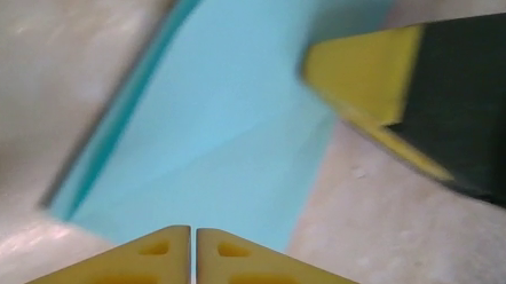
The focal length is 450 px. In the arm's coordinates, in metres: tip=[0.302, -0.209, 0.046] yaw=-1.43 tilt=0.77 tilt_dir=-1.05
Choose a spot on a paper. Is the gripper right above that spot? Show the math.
Paper: pixel (212, 139)
Going straight down, the gripper lands at: (101, 192)
Gap right in the picture ≈ 0.040 m
Gap up in the picture ≈ 0.007 m
Picture right, in the arm's axes = (cos(yaw), sin(yaw)) = (cos(-1.43), sin(-1.43)) = (0.140, -0.990)
Picture up, in the arm's axes = (-sin(yaw), cos(yaw)) = (0.990, 0.140)
Move = gap right × picture right + gap up × picture up = 0.040 × (0.140, -0.990) + 0.007 × (0.990, 0.140) = (0.013, -0.039) m
New position = tip + move = (0.302, -0.209) + (0.013, -0.039) = (0.315, -0.248) m
Length of the move = √(0.013² + (-0.039)²) = 0.041 m
Lined up (within 0.02 m)? 0.041 ≥ 0.02, so no
